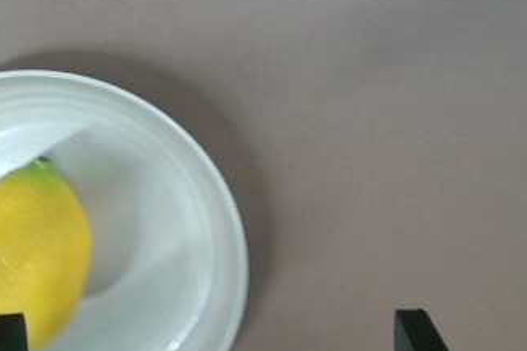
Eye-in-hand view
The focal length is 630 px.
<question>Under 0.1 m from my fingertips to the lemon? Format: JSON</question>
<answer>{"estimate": false}</answer>
